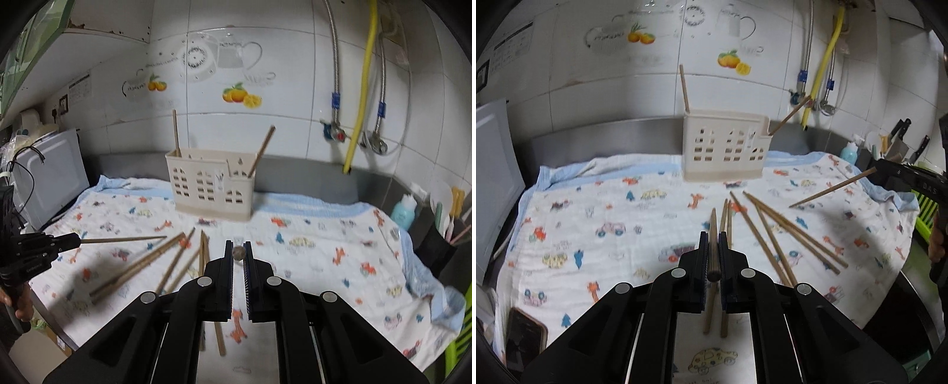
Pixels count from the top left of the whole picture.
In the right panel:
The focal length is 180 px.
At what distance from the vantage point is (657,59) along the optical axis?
325mm

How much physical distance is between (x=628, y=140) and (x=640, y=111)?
0.249 feet

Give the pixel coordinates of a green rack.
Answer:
(927, 207)

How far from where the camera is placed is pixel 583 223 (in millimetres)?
244

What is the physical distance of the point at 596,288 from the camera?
166 mm

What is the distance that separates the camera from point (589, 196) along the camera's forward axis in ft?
0.986

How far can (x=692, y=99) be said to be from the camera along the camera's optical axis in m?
0.418

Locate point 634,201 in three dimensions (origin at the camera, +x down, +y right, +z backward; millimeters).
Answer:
(19, -145, -310)

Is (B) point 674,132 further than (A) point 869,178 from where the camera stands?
No

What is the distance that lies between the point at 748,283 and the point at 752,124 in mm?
323

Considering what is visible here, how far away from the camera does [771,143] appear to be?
1.824ft

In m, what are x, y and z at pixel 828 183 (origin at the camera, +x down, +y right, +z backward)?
(-0.024, 0.337, -0.458)

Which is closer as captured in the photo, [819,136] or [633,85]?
[633,85]

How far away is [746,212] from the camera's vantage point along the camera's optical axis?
0.323m

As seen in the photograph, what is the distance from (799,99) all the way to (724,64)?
0.269 meters

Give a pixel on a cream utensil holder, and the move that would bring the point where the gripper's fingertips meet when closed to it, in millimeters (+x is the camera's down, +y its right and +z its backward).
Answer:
(723, 148), offset (-121, 19, -227)

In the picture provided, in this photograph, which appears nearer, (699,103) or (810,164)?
(699,103)

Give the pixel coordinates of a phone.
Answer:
(524, 337)

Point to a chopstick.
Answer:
[712, 236]

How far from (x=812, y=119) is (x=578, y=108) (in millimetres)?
756

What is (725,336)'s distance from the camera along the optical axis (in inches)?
5.82
